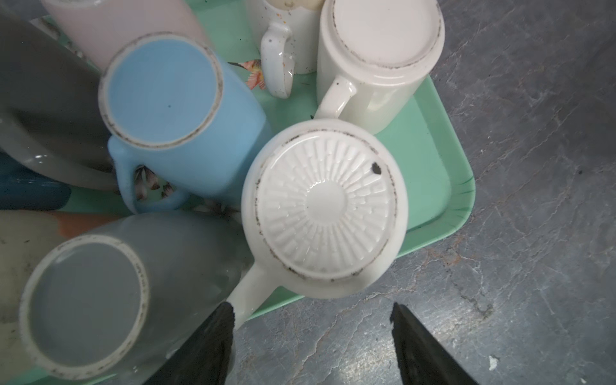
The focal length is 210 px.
### If I poke the left side of the grey mug at column 83, row 306, as seen in the image, does it move closer to the white mug at column 324, row 209?
[a] yes
[b] no
a

### If you cut the photo vertically between the white mug at column 324, row 209 and the blue mug at column 159, row 90, would the blue mug at column 159, row 90 be on the right-hand piece?
[a] no
[b] yes
a

### Which half of the frame is the better place to drop a tool that must not touch the grey mug at column 83, row 306, right or left?
[a] right
[b] left
a

